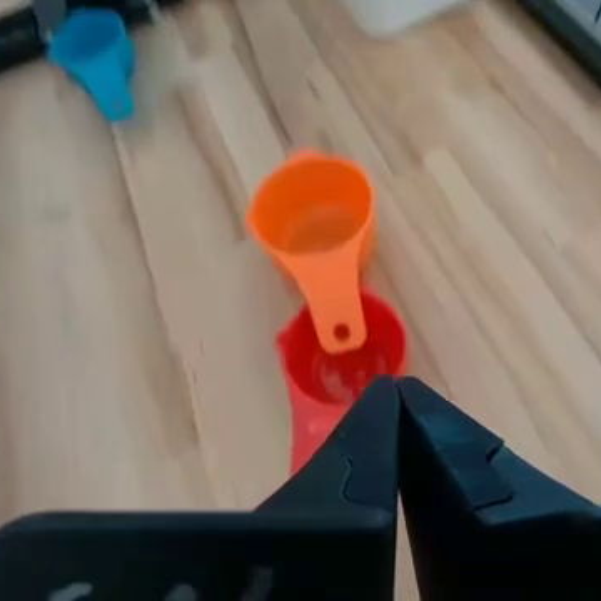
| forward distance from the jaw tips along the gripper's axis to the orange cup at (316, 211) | 12 inches |
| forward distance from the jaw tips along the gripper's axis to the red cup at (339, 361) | 8 inches |
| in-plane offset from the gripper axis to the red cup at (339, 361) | left: 1 inch; down: 4 inches |
